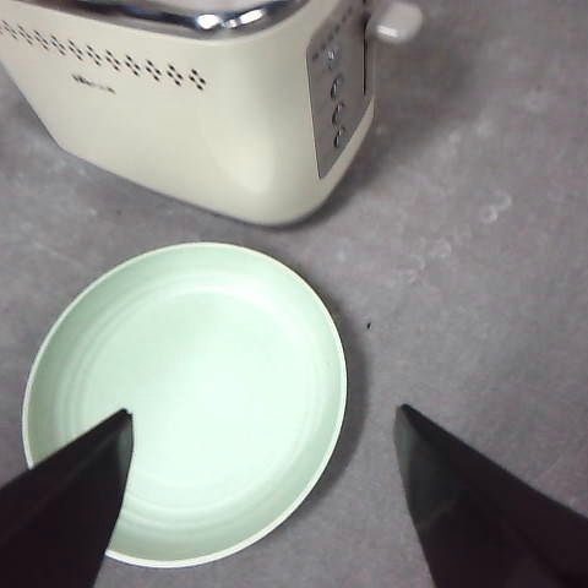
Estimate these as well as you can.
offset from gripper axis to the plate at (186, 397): Left 4.9 centimetres; down 11.8 centimetres.
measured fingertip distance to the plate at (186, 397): 23.8 centimetres.
